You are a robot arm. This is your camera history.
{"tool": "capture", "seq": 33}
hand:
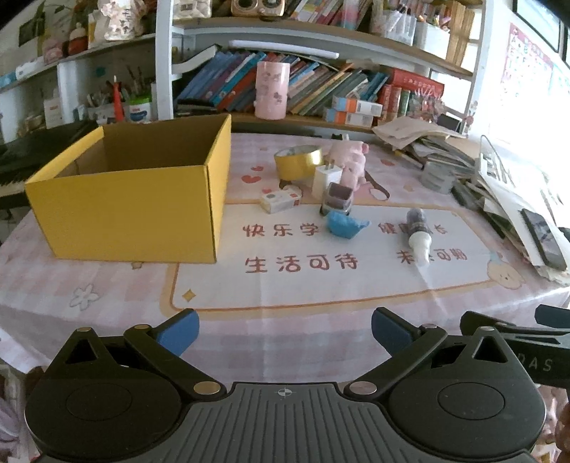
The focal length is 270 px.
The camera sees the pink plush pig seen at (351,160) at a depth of 43.1cm.
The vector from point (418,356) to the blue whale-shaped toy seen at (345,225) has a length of 27.2cm.
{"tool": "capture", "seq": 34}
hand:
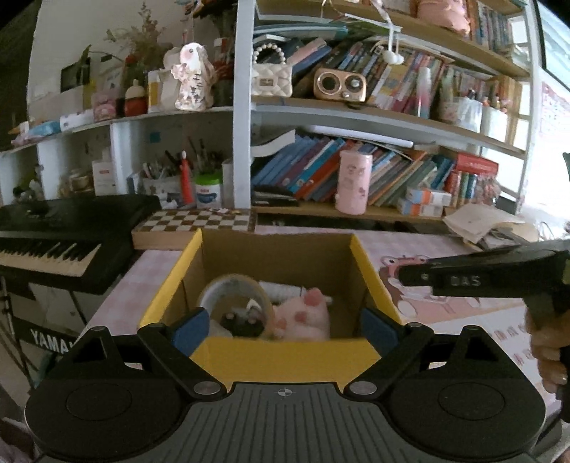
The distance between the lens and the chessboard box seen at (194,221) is 58.4cm.
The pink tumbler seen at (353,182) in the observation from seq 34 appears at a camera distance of 65.2cm.
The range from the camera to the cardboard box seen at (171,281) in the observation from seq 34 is 26.7cm.
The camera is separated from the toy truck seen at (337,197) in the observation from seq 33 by 35.9cm.
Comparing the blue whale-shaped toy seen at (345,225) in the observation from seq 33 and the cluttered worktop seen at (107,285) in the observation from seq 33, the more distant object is the blue whale-shaped toy.
